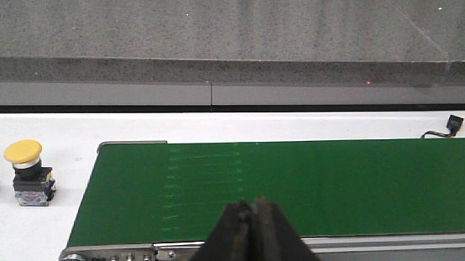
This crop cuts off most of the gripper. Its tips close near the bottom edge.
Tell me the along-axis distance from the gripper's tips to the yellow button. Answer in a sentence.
Along the gripper's pointing direction, the yellow button lies ahead of the fingertips by 33.4 cm.
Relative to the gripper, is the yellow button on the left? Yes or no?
Yes
